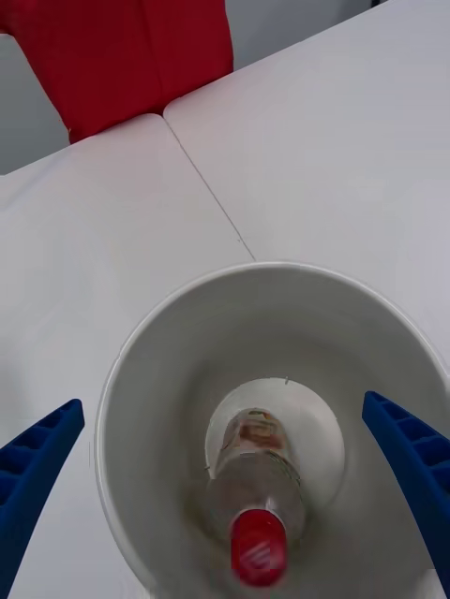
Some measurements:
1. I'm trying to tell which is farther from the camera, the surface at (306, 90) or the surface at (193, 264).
The surface at (306, 90)
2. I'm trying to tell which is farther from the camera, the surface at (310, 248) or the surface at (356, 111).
The surface at (356, 111)
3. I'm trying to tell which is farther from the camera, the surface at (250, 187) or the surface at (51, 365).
The surface at (250, 187)
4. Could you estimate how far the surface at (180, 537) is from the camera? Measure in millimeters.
~242 millimeters
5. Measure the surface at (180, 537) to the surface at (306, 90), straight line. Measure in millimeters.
~688 millimeters
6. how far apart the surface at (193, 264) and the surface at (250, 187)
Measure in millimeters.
~155 millimeters
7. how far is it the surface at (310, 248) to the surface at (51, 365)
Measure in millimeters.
~381 millimeters
